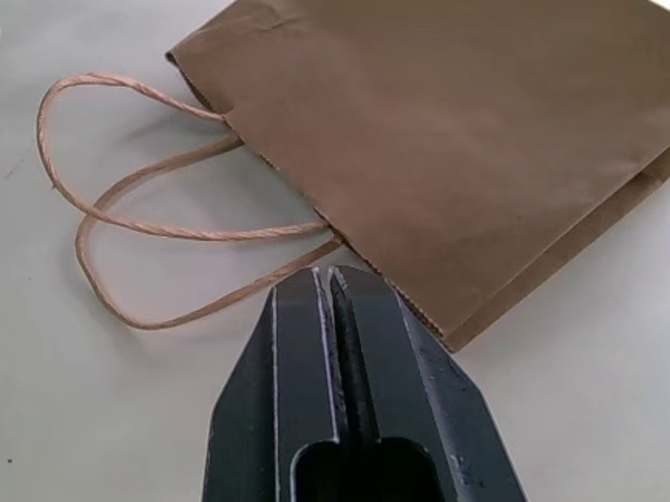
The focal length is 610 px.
Q: How far does the spot at <326, 425> lie from the point of view of this shot?
A: 63 millimetres
Q: Can you measure the spot at <14, 467> to the spot at <326, 425>?
A: 170 millimetres
Q: The spot at <590, 10> is further than the spot at <426, 394> by how much?
A: 163 millimetres
Q: Distance of the spot at <487, 149> from the lens?
A: 228 millimetres
Q: Tell me how far it is between the spot at <426, 394> and the spot at <610, 485>.
A: 153 millimetres
Q: How far do you reckon the spot at <590, 10> is from the spot at <487, 149>?
A: 64 millimetres
